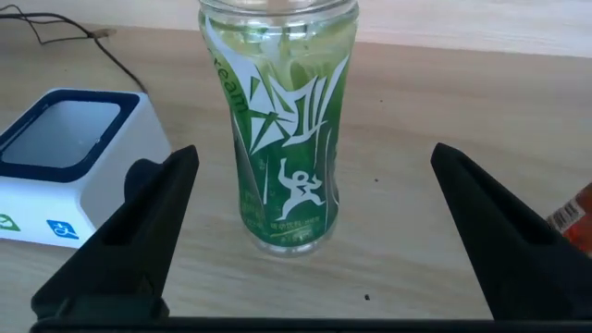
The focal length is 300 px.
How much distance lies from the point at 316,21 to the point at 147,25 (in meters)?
0.485

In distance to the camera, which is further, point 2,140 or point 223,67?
point 2,140

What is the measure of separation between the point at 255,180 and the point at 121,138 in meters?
0.114

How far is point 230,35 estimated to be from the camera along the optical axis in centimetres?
11.2

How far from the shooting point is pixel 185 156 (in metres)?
0.110

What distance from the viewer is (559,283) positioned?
66 mm

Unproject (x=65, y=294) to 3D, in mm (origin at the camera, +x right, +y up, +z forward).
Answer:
(-48, -26, 62)

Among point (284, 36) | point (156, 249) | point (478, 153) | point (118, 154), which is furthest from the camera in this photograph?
point (478, 153)

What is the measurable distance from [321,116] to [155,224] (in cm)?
8.7

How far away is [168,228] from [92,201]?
0.135 m

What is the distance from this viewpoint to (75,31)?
0.488 meters

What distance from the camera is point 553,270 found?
6.9 centimetres

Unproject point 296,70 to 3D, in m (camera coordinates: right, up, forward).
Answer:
(0.000, 0.038, 0.119)

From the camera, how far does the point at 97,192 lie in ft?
0.637

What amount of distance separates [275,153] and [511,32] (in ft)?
1.260

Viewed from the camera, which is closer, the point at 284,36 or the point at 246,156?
the point at 284,36

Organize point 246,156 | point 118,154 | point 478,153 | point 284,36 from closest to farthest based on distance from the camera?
point 284,36
point 246,156
point 118,154
point 478,153

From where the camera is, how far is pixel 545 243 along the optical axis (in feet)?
0.254

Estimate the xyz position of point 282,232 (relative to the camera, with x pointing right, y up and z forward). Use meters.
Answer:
(-0.009, -0.041, 0.190)

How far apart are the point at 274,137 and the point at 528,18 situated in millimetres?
387

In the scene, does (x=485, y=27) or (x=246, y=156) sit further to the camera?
(x=485, y=27)

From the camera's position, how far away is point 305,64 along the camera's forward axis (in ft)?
0.390

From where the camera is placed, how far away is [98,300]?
0.061 metres
